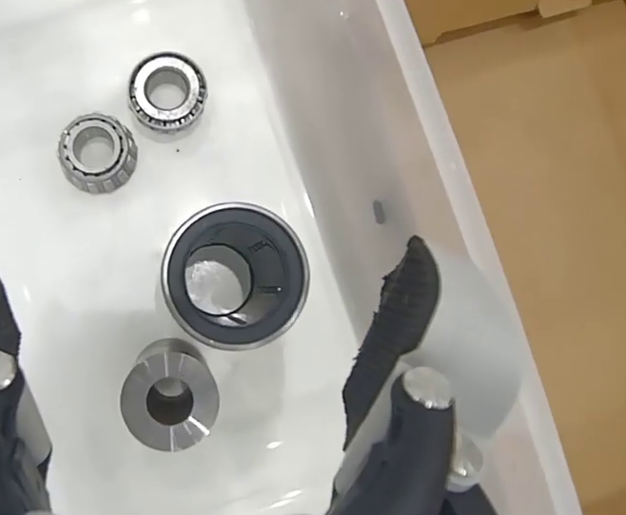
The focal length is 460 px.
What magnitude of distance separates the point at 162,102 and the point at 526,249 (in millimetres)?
198

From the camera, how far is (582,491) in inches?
10.01

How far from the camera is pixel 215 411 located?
168 millimetres

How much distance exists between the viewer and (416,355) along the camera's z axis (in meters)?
0.091

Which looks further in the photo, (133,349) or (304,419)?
(304,419)

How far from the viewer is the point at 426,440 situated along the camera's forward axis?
0.080 metres

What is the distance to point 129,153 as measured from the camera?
202mm

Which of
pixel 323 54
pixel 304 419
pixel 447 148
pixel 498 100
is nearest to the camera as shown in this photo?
pixel 447 148

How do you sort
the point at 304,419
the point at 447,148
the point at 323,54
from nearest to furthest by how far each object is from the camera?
the point at 447,148
the point at 323,54
the point at 304,419

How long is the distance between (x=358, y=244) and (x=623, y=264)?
14.8cm

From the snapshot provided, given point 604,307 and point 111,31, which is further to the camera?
point 604,307

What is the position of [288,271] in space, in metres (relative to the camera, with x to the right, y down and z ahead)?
(-0.010, 0.005, 0.165)

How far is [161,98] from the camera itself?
8.51 inches

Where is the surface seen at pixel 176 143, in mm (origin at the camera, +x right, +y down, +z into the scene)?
(-68, -57, 218)

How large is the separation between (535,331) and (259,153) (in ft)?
0.537

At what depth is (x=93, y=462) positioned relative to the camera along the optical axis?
0.646 ft

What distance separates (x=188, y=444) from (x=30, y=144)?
0.526 ft

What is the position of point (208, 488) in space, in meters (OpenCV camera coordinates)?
(-0.049, 0.111, 0.212)

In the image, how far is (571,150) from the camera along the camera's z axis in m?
0.267

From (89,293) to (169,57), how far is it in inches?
4.74

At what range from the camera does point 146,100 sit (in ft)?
0.663

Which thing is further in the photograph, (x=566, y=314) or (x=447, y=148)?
(x=566, y=314)

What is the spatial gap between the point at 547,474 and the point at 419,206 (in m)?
0.090
